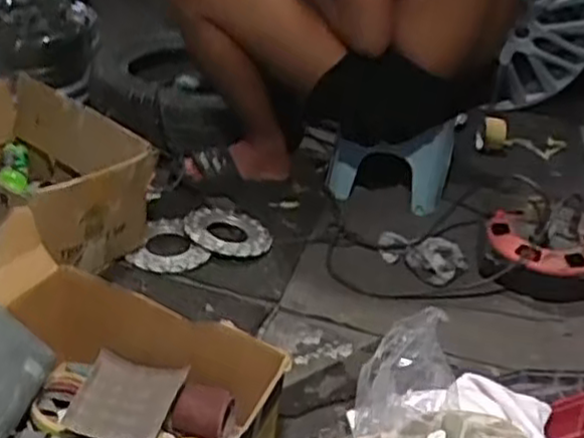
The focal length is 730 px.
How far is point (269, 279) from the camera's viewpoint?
4.149 ft

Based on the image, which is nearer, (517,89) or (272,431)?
(272,431)

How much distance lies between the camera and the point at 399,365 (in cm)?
66.5

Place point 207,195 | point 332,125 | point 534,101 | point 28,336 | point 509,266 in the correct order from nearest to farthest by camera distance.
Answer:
1. point 28,336
2. point 509,266
3. point 207,195
4. point 332,125
5. point 534,101

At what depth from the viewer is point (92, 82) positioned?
1.617 metres

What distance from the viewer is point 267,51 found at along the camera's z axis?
1495 millimetres

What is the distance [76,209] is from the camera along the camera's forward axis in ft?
3.643

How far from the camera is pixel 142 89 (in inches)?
59.94

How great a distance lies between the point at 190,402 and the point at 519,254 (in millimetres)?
651

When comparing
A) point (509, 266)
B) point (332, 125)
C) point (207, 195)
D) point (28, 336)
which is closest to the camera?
point (28, 336)

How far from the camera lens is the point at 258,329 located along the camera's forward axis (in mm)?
1164

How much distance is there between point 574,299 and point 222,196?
2.279ft

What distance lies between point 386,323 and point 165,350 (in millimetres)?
396

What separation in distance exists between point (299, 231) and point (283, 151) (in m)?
0.195

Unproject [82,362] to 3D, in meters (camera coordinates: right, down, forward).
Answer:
(-0.289, 0.198, 1.000)

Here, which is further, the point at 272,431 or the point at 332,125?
the point at 332,125

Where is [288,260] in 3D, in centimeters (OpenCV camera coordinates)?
(-0.6, 7.6, 132.6)

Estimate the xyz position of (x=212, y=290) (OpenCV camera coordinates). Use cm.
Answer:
(-13.3, 12.0, 122.1)

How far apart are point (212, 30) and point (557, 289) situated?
2.448ft

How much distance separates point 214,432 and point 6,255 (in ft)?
1.141

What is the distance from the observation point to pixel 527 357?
1.247 metres

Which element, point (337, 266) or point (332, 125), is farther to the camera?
point (332, 125)

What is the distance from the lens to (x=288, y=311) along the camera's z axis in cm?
123.4
